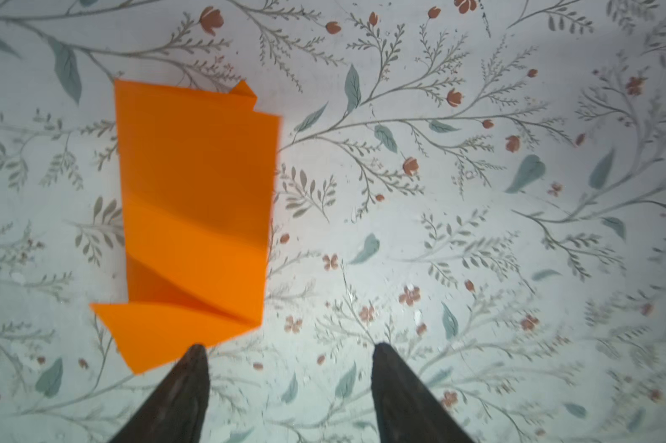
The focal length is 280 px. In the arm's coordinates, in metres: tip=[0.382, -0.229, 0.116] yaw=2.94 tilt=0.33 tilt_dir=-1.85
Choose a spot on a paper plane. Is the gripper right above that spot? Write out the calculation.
Paper plane: at (193, 211)
Going straight down, the gripper lands at: (285, 249)
Gap right in the image ≈ -0.064 m
Gap up in the image ≈ 0.029 m
Image right, in the arm's axes = (cos(yaw), sin(yaw)) = (cos(2.94), sin(2.94)) = (-0.980, 0.200)
Image up, in the arm's axes = (-sin(yaw), cos(yaw)) = (-0.200, -0.980)
Move = gap right · image right + gap up · image up = -0.064 · (-0.980, 0.200) + 0.029 · (-0.200, -0.980) = (0.057, -0.041) m
Target = tip + move = (0.382, -0.229) + (0.057, -0.041) = (0.439, -0.270) m
Length of the move = √(0.057² + (-0.041)²) = 0.070 m
Lined up (within 0.02 m)? 0.070 ≥ 0.02, so no
